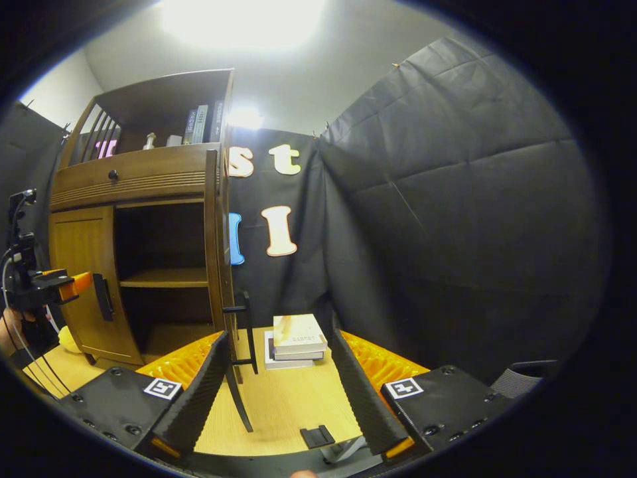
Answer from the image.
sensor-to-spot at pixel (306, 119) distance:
149.8 centimeters
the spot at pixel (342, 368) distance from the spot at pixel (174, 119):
107.0 centimeters
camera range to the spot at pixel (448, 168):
49.7 centimeters
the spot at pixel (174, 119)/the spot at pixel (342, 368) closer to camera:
the spot at pixel (342, 368)
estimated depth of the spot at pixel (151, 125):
59.9 centimeters
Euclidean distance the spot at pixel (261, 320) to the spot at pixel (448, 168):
126.9 centimeters
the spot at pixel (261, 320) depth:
118.0 centimeters
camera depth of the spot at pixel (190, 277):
45.8 centimeters
